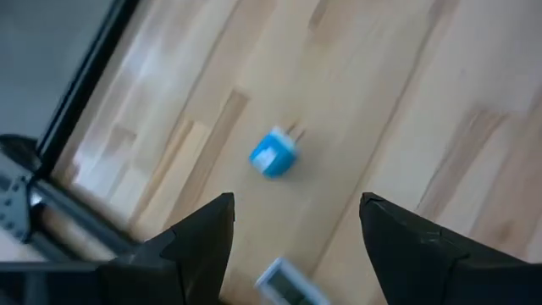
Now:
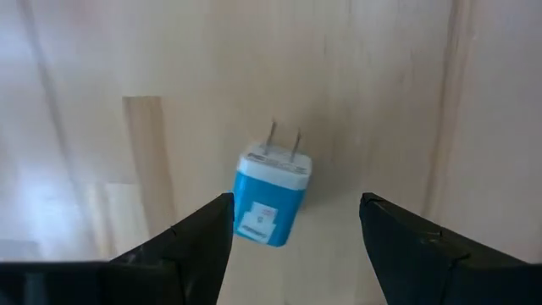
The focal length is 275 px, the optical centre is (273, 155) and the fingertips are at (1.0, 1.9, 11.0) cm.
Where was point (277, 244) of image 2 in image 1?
[266, 175]
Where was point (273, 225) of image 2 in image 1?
[271, 163]
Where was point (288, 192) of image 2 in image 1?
[285, 151]
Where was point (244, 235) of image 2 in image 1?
[253, 164]
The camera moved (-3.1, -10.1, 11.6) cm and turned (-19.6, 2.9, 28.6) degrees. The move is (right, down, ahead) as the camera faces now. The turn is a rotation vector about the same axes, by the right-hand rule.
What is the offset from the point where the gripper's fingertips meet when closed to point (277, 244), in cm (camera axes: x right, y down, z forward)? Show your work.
In image 1: (266, 175)
Lens distortion: small
Without the rotation = (266, 175) rotated by (19.6, -2.9, -28.6) degrees = (239, 88)
Parallax in y = 88 - 244 = -156 px
Pixels from centre = 88 - 155 = -67 px
Depth = (focal length × move down - pixels from centre × move ahead) / parallax = (275 × (-10.1) - (-67) × 11.6) / (-156) = (-2777.5 - (-777.2)) / (-156) = -2000.3 / (-156) = 12.8 cm
Right of the camera = (x - centre x) × depth / focal length = (277 - 273) × 12.8 / 275 = 0.2 cm
Down from the camera = (y - centre y) × depth / focal length = (244 - 155) × 12.8 / 275 = 4.1 cm
Offset = (right, down, depth) - fingertips = (0.2, 4.1, 12.8) - (1.0, 1.9, 11.0) = (-0.8, 2.2, 1.8) cm
Between the fingers? no
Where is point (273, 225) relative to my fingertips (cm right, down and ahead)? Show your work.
In image 1: (271, 163)
Lens distortion: small
Without the rotation = (271, 163) rotated by (19.6, -2.9, -28.6) degrees = (237, 74)
Parallax in y = 74 - 225 = -151 px
Pixels from centre = 74 - 155 = -81 px
Depth = (focal length × move down - pixels from centre × move ahead) / parallax = (275 × (-10.1) - (-81) × 11.6) / (-151) = (-2777.5 - (-939.6)) / (-151) = -1837.9 / (-151) = 12.2 cm
Right of the camera = (x - centre x) × depth / focal length = (273 - 273) × 12.2 / 275 = 0.0 cm
Down from the camera = (y - centre y) × depth / focal length = (225 - 155) × 12.2 / 275 = 3.1 cm
Offset = (right, down, depth) - fingertips = (0.0, 3.1, 12.2) - (1.0, 1.9, 11.0) = (-1.0, 1.2, 1.2) cm
Between the fingers? maybe
